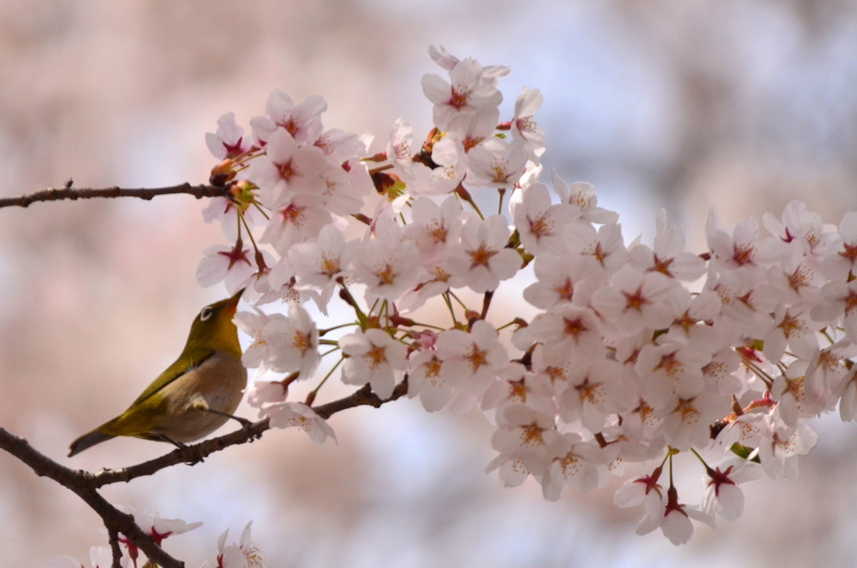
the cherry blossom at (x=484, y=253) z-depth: 18.7 inches
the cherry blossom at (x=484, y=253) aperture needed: 1.4 inches
